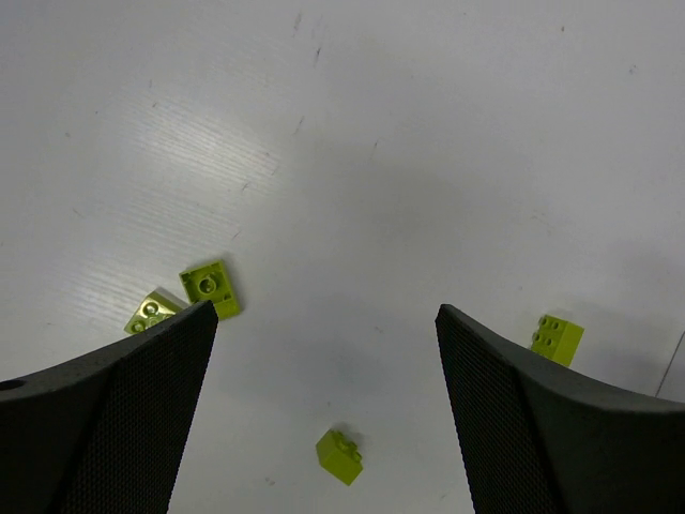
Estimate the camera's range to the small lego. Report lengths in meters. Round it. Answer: 0.33 meters
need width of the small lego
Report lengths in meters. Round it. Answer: 0.04 meters
